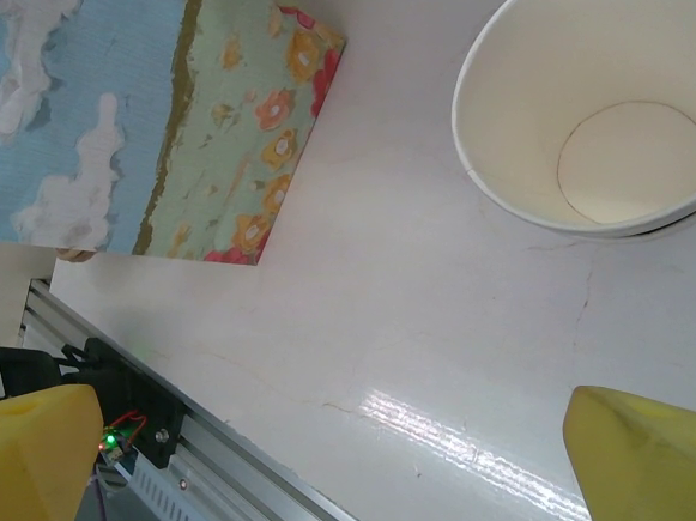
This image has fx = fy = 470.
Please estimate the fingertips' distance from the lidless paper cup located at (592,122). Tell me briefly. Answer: 20.8 centimetres away.
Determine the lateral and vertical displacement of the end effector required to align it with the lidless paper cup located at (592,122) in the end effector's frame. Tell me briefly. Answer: Shift 12.8 centimetres to the right and 2.2 centimetres up.
